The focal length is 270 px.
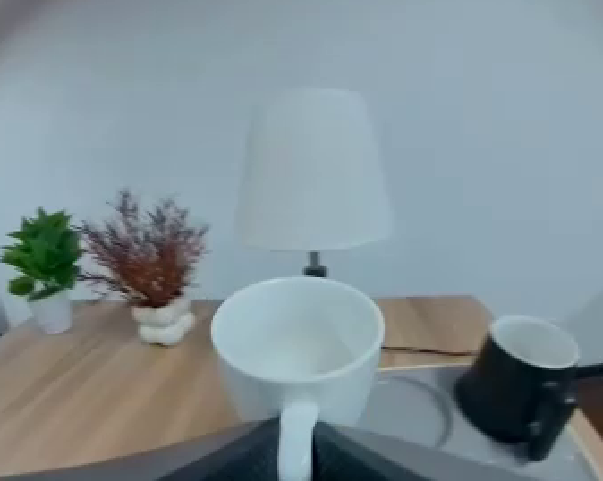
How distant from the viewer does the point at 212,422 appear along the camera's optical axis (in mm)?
271

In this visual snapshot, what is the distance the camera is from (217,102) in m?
0.536

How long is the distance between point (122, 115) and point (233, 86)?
0.274 meters

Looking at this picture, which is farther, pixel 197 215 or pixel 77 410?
pixel 197 215

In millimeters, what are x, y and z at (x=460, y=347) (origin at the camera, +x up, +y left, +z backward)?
(-166, -261, -378)

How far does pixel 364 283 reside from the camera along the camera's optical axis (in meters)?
0.601

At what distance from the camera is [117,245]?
1.242ft

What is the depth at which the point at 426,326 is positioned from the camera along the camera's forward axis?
0.450m

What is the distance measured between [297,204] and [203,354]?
1.030 feet

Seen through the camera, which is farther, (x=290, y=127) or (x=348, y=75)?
(x=348, y=75)

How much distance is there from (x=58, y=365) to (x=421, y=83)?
0.925 m

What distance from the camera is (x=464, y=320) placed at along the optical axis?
458 mm

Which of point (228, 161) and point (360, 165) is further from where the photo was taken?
point (228, 161)

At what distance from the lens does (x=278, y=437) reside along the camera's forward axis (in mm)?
85

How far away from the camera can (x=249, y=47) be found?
1.669 ft

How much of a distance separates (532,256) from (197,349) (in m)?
0.800

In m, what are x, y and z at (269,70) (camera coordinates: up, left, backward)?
(0.350, 0.063, -0.520)
